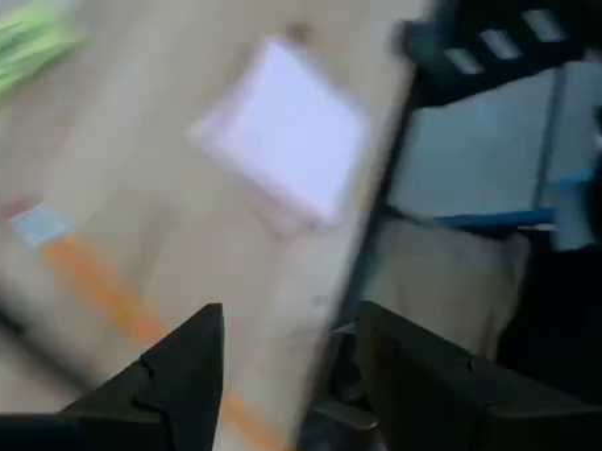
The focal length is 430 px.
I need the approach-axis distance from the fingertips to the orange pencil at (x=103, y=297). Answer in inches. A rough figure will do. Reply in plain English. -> The forward offset of the orange pencil at (x=103, y=297) from the gripper's fingertips along the approach axis is 2 inches.
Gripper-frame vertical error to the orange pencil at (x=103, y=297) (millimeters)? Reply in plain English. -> In the gripper frame, the vertical correction needed to align with the orange pencil at (x=103, y=297) is 22 millimeters down.
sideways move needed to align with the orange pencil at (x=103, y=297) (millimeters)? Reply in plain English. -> The arm's lateral step to align the jaws with the orange pencil at (x=103, y=297) is 66 millimeters left.
